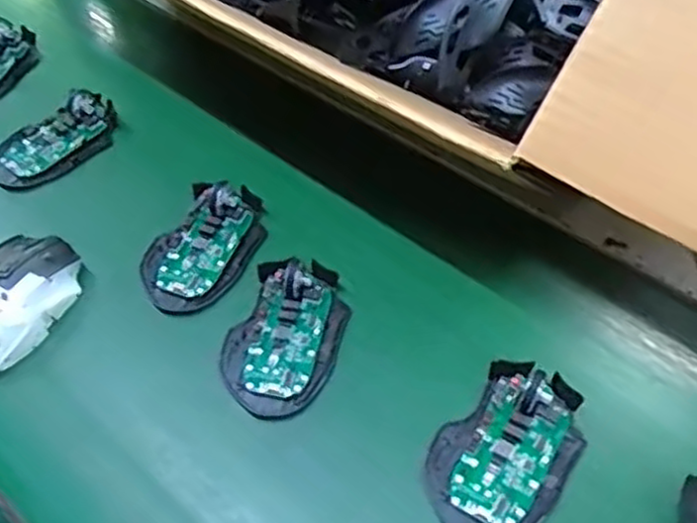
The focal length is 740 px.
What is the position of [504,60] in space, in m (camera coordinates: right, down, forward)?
(0.111, -0.143, 0.547)

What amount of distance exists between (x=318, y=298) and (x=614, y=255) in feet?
0.71

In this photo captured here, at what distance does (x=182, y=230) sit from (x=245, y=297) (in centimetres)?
7.9

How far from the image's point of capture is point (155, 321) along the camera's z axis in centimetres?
50.6

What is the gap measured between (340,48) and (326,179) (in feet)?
0.81

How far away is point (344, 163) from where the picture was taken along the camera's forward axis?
0.76 metres

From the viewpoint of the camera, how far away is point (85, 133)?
624mm

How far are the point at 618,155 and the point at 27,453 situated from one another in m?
0.39

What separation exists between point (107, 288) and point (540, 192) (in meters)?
0.33

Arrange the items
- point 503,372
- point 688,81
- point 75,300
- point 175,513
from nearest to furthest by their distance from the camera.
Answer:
point 688,81, point 175,513, point 503,372, point 75,300

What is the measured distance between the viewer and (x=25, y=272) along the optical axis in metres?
0.50

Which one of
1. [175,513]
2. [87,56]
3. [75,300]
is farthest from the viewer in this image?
[87,56]

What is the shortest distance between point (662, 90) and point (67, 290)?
1.282ft

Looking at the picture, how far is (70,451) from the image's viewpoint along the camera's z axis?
45.3 cm

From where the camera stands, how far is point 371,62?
56.7cm

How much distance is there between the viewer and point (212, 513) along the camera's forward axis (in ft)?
1.40

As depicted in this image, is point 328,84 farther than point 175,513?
Yes

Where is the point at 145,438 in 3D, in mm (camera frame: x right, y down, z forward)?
(-128, 111, 452)

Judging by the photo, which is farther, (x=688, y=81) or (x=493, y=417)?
(x=493, y=417)

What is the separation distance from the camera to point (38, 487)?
1.439 ft

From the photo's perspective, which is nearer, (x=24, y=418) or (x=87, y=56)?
(x=24, y=418)

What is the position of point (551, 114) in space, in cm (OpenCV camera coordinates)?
(10.5, -7.6, 40.0)

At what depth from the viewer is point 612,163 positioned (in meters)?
0.40
